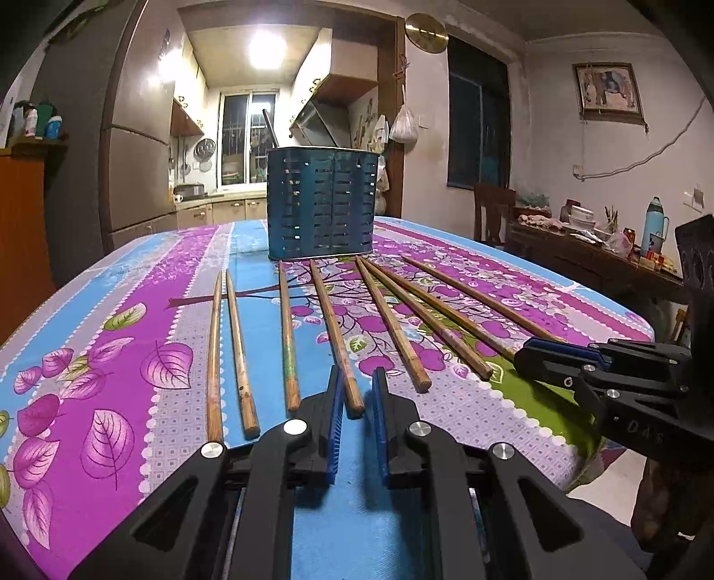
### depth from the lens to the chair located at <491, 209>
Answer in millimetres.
~1817 mm

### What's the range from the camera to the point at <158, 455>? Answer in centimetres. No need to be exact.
~8 cm

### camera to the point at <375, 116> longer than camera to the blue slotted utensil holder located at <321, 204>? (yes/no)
Yes

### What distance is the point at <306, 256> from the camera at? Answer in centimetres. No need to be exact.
~34 cm

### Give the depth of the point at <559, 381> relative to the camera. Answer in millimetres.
~112 mm

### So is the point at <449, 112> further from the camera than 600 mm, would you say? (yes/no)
Yes

